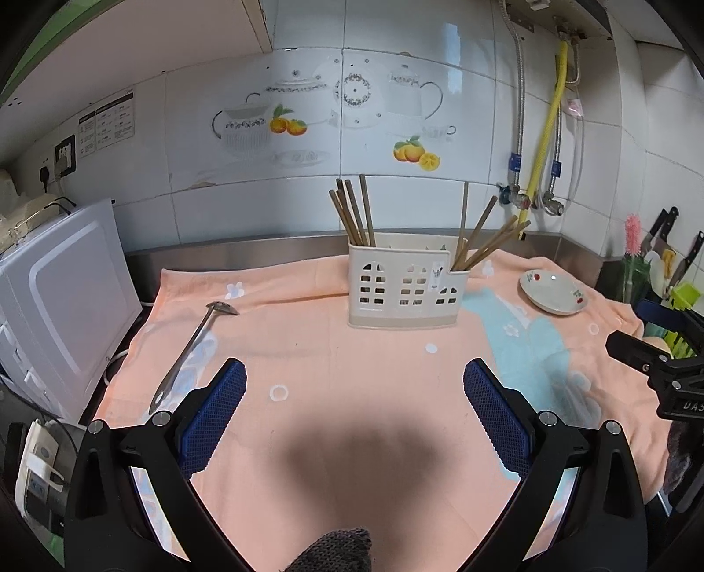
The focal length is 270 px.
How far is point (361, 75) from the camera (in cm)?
37.9
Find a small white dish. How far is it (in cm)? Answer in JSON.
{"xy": [553, 292], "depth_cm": 53.3}
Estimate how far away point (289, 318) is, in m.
0.456
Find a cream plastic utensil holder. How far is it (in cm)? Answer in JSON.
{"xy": [404, 284], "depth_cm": 40.5}
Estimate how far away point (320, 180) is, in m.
0.468
